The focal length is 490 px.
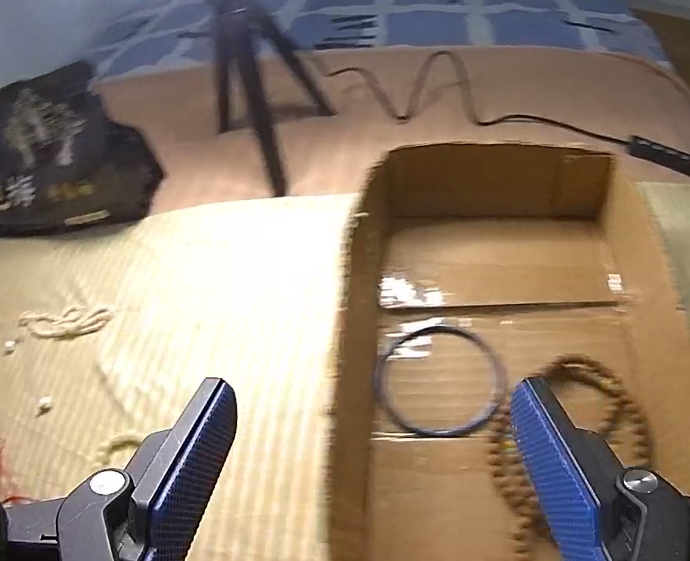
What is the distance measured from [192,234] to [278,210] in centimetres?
7.3

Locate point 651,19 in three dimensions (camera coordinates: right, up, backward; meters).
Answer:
(1.029, 0.879, -1.225)

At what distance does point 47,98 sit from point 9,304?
0.605 ft

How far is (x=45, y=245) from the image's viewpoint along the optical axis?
1.319ft

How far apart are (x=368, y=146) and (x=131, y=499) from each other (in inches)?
15.11

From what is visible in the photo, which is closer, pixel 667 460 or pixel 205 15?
pixel 667 460

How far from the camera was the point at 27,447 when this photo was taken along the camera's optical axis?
27.9 cm

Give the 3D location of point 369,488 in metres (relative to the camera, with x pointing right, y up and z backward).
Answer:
(0.011, -0.109, -0.237)

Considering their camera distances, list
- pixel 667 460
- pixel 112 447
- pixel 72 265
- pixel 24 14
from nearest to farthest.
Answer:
pixel 667 460 → pixel 112 447 → pixel 72 265 → pixel 24 14

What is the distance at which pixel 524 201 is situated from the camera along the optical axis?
32.1 cm

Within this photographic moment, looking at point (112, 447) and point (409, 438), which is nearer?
point (409, 438)

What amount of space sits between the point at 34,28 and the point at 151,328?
0.721 meters

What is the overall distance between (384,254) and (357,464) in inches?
5.83

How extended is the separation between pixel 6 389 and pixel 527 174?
42.4 cm

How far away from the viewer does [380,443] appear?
25.2 cm

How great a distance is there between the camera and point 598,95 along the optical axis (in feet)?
1.397

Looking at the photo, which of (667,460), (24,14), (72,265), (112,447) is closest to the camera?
(667,460)

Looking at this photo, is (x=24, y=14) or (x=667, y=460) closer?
(x=667, y=460)

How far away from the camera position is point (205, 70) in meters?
0.567

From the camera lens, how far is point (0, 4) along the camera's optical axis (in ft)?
1.842

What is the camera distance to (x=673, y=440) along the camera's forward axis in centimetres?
19.6

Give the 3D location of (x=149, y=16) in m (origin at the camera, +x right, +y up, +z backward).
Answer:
(-0.401, 0.519, -0.812)

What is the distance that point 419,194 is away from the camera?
0.328 m
